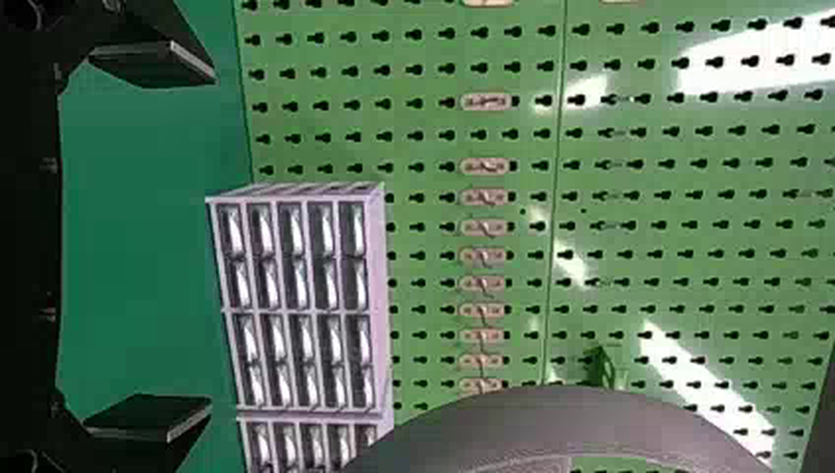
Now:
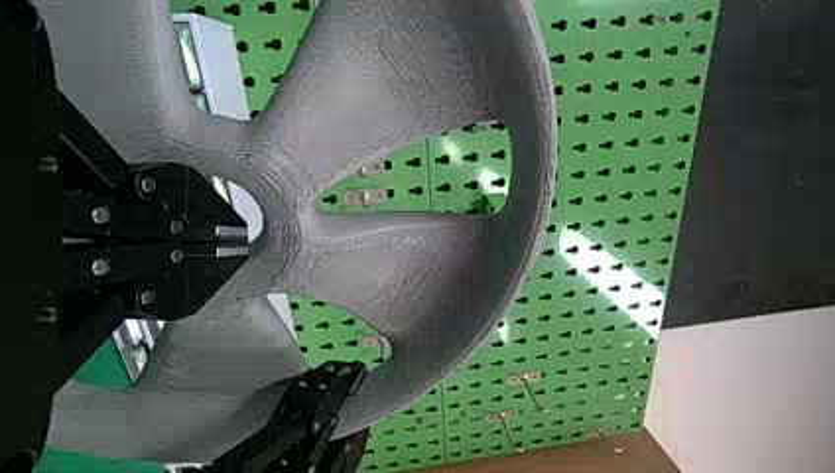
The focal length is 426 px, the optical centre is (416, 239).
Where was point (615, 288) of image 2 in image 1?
[742, 432]
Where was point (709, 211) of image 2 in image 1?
out of view
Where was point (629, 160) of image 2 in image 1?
[765, 304]
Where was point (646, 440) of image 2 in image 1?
out of view
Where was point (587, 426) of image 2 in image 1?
out of view
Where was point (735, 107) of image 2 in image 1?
out of view
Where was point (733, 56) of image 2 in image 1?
out of view
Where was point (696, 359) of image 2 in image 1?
out of view
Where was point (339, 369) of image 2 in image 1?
out of view
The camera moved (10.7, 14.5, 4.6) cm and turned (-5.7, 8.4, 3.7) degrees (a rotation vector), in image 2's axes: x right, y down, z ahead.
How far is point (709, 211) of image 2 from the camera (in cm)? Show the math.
Same point in image 1: out of view, so can't triangulate
Estimated depth ≈ 91.7 cm
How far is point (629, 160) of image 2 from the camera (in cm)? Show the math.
Same point in image 1: (765, 304)
Lens distortion: small
With the camera's turn undone = (765, 304) rotated by (5.7, -8.4, -3.7) degrees = (671, 239)
Disparity in y = 239 - 160 = 79 px
Pixels from centre = 239 - 239 = 0 px
Depth = (focal length · move down - pixels from centre · move ahead) / disparity = (426 · 14.5 - 0 · 4.6) / 79 = (6177 - 0) / 79 = 6177 / 79 = 78.2 cm
